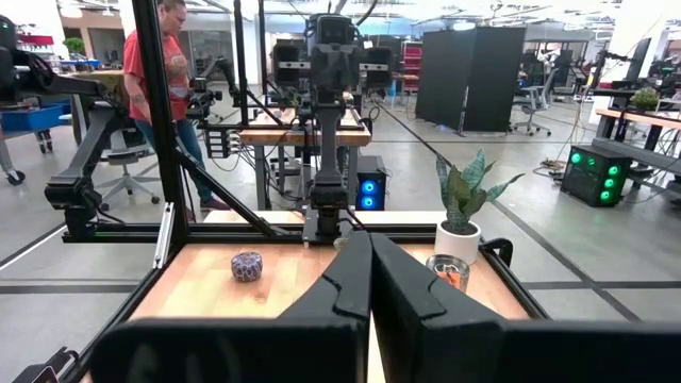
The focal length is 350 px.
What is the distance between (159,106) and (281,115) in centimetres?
163.0

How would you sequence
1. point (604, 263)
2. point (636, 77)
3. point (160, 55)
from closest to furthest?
point (160, 55)
point (604, 263)
point (636, 77)

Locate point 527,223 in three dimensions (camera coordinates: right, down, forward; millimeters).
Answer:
(1568, 283, 2855)

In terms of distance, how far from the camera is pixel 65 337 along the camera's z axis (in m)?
1.62

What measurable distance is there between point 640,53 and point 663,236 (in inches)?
73.95

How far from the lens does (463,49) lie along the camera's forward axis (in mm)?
5012

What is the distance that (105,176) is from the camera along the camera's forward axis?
3.40 m

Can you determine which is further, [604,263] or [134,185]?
[134,185]

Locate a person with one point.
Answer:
[170, 73]

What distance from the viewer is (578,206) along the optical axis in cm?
319.8

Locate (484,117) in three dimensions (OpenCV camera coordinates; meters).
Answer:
(2.286, -1.132, 5.384)

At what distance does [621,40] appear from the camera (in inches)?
142.33

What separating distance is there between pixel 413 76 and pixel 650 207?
3.67m

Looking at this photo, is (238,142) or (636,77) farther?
(636,77)

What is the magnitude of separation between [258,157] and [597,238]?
2.60 metres

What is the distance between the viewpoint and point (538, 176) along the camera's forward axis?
4.02 meters

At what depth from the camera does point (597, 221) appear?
2899mm

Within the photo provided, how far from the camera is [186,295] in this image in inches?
25.84
